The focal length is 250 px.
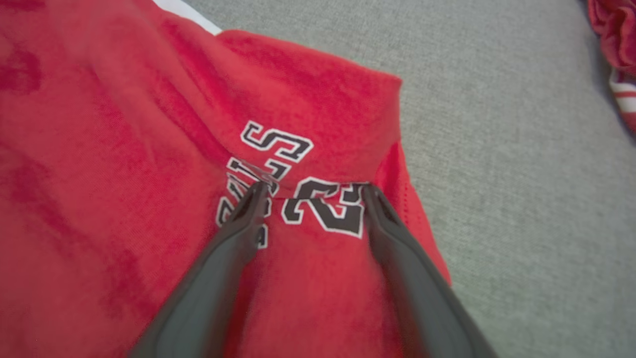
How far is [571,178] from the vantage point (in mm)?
109

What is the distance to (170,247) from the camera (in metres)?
0.089

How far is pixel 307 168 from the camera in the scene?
8.8 cm

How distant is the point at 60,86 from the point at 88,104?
0.019m

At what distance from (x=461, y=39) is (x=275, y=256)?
155 millimetres

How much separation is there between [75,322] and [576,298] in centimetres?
18.8

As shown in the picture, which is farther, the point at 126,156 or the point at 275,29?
the point at 275,29

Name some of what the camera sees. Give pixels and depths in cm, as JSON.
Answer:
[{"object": "printed lettering", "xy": [325, 208], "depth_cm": 9.2}]

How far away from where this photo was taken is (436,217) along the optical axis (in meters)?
0.097

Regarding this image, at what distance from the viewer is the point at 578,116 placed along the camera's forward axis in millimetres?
125

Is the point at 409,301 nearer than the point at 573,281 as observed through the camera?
Yes

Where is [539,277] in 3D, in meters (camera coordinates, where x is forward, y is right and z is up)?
(0.093, 0.089, -0.040)

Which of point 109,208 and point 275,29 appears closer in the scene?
point 109,208

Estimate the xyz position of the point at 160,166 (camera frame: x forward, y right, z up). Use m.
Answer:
(0.099, -0.064, 0.004)

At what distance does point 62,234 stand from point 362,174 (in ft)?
0.383

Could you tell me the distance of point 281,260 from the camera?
8.4 cm

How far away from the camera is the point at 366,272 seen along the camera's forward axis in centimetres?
8.2

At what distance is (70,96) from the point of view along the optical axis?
0.107 m
